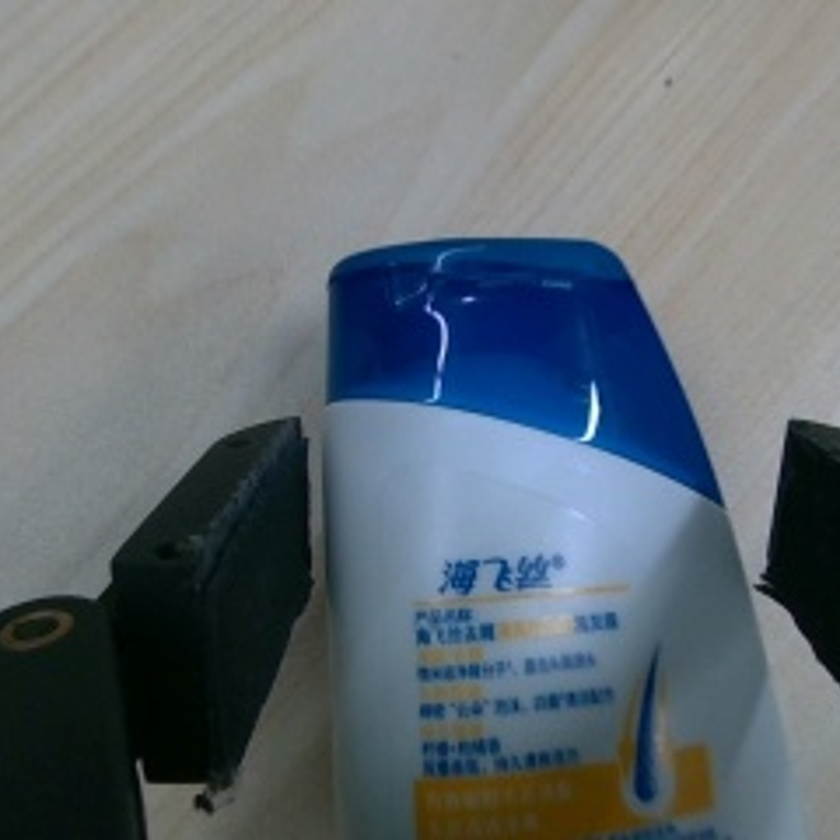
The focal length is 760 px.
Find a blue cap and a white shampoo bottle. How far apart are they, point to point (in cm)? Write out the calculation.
Blue cap: pixel (502, 341), depth: about 9.4 cm
White shampoo bottle: pixel (530, 596), depth: about 8.7 cm
Difference in the image plane: about 3.0 cm
Depth difference = 9.4 - 8.7 = 0.7 cm
Straight-line distance = sqrt(difference in the image plane^2 + depth difference^2) = sqrt(3.0^2 + 0.7^2) = 3.1 cm
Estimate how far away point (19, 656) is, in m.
0.060
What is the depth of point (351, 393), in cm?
9.4
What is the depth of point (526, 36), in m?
0.141
